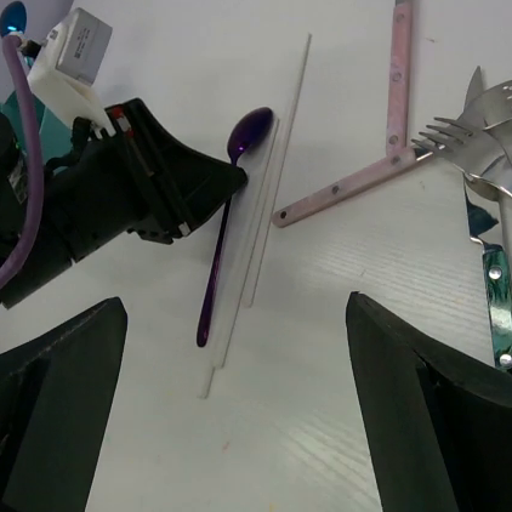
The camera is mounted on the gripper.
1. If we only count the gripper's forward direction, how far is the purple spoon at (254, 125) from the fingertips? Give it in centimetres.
24.5
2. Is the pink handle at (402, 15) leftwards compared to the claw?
no
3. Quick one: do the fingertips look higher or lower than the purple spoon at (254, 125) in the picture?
lower
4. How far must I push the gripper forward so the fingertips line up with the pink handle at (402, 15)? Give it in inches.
10.0
